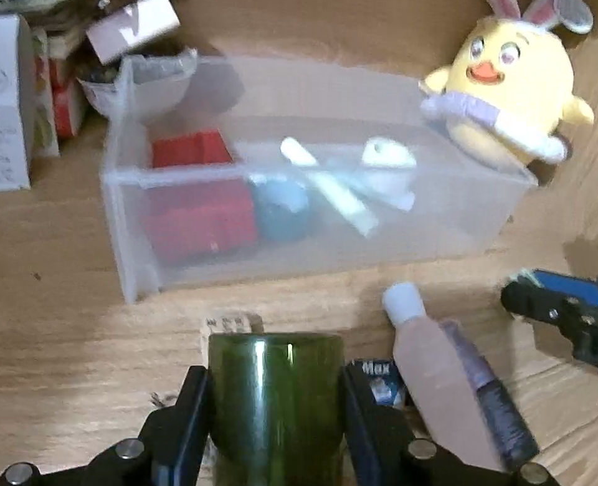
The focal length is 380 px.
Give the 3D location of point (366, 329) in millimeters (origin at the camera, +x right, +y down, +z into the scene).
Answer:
(36, 46, 199)

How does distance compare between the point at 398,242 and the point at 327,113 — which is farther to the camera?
the point at 327,113

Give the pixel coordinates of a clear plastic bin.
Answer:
(452, 227)

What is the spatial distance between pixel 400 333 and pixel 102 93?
0.28 meters

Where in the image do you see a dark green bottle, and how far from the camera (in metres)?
(276, 420), 0.091 metres

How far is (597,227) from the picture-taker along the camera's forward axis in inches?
13.40

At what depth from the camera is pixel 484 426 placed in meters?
0.13

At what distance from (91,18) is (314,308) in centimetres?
29.0

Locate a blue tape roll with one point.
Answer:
(281,205)

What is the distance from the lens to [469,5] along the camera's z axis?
0.37 metres

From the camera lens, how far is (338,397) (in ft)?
0.34

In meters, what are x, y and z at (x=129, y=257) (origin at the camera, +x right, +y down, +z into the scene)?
(-0.076, 0.005, 0.160)

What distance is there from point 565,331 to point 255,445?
0.506 ft

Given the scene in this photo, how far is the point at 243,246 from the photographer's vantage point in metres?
0.18

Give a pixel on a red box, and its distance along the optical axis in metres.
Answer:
[197, 202], 0.153 metres

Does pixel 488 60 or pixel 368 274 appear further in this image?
pixel 488 60

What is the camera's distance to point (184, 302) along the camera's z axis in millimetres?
189

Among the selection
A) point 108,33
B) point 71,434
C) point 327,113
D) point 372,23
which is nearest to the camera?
point 71,434

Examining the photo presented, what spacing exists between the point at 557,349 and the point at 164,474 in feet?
0.85

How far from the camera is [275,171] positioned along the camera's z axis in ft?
0.51

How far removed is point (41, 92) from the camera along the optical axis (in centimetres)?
22.7

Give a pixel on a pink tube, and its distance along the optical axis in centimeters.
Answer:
(433, 376), 16.1 centimeters
